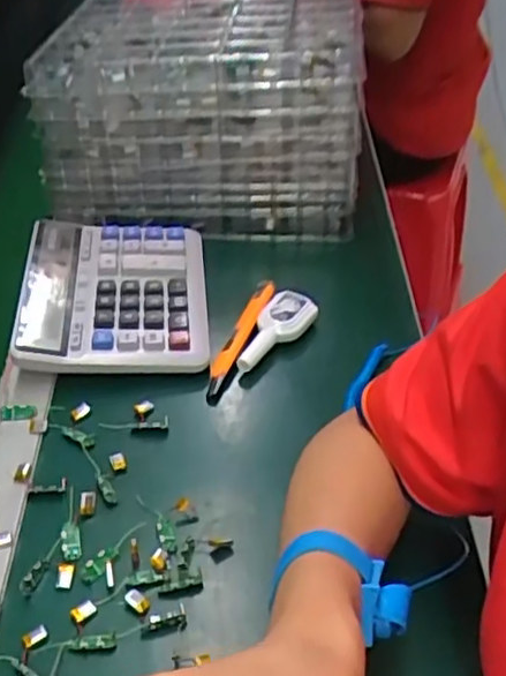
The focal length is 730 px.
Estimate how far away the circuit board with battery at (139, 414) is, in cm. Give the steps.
Opposite edges: (98, 423), (168, 423)
True size across the view ≈ 5.4 cm
Size in the image = 168 - 98 = 70 px
Distance from the camera = focal length · true size / size in the image = 730 · 5.4 / 70 = 56.3 cm
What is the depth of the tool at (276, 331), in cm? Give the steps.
Opposite edges: (306, 295), (241, 373)
True size across the view ≈ 8.4 cm
Size in the image = √((306 - 241)² + (373 - 295)²) = 102 px
Distance from the camera = focal length · true size / size in the image = 730 · 8.4 / 102 = 60.1 cm
